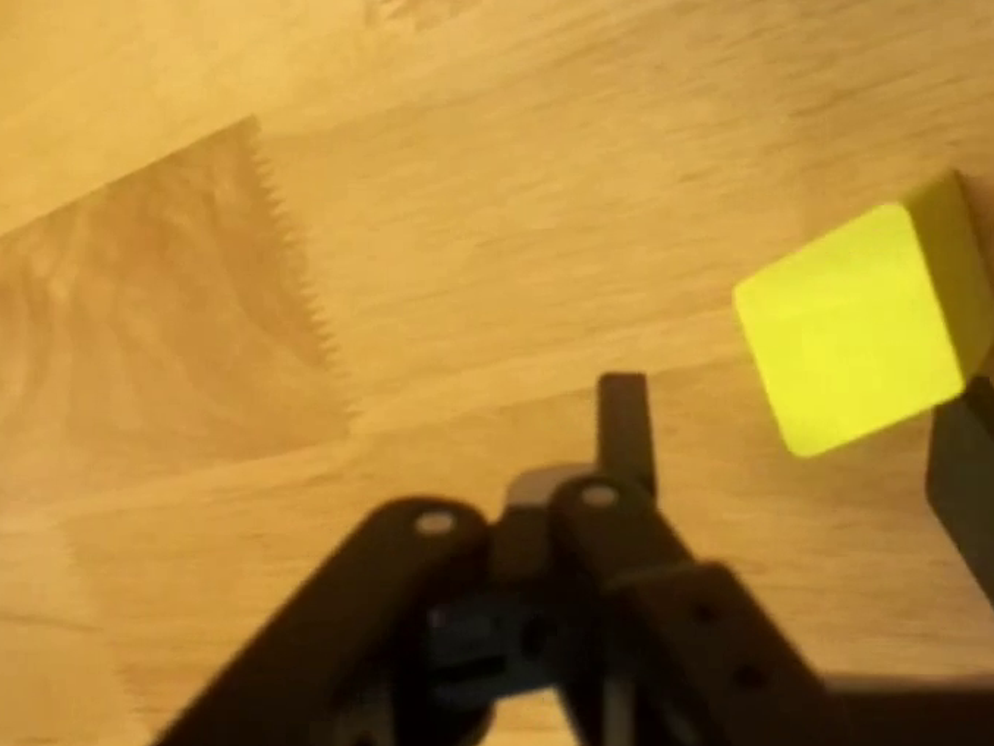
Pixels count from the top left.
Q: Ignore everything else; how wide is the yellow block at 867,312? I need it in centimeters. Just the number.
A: 3.9
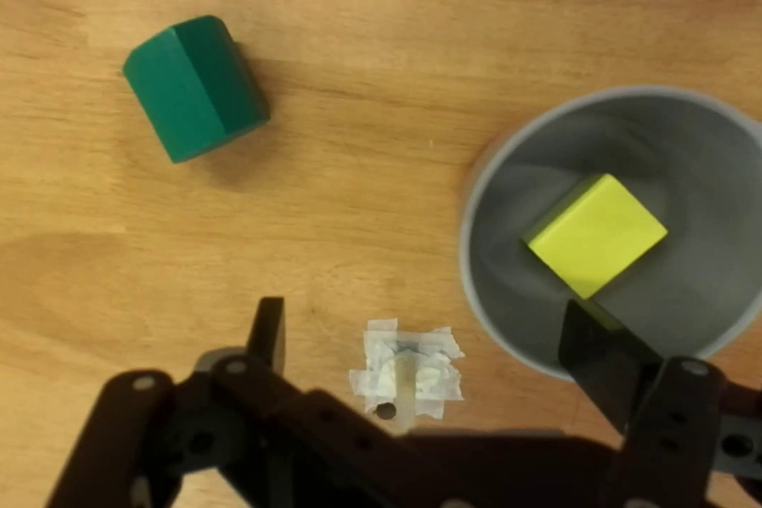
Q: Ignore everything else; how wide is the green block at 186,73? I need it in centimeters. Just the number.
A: 3.8
